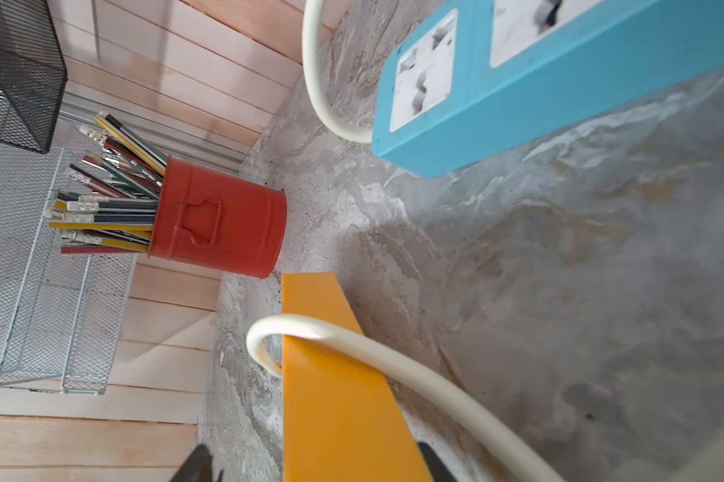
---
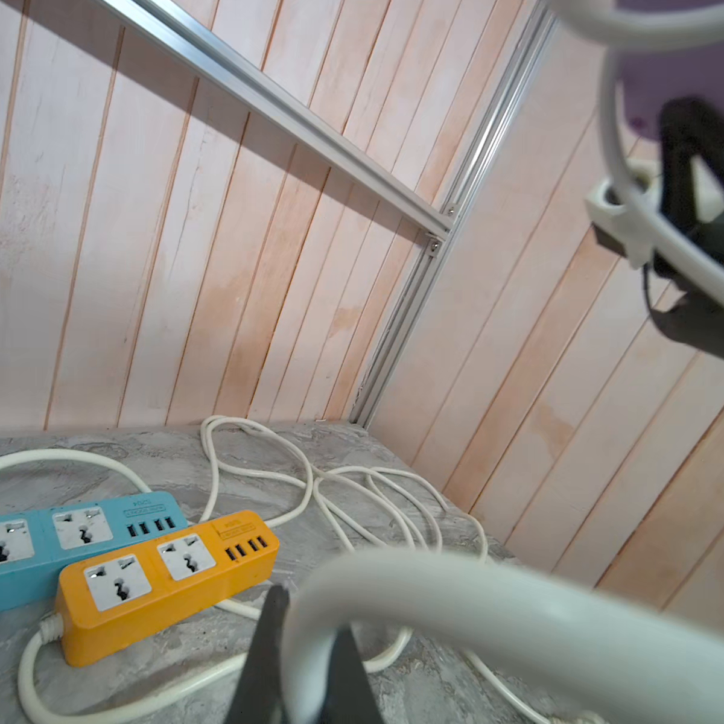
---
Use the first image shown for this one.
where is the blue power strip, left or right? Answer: right
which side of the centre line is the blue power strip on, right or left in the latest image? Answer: left
